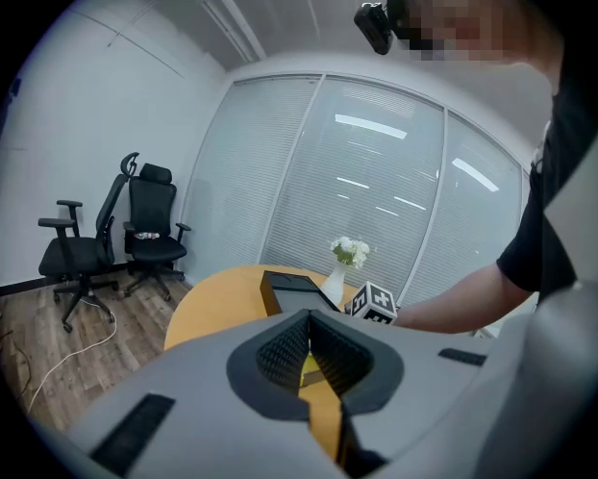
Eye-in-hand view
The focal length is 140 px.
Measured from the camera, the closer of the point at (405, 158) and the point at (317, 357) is the point at (317, 357).
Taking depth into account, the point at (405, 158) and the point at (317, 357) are 120 centimetres apart.
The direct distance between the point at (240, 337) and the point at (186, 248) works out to 177 centimetres.
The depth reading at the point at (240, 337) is 6 centimetres.
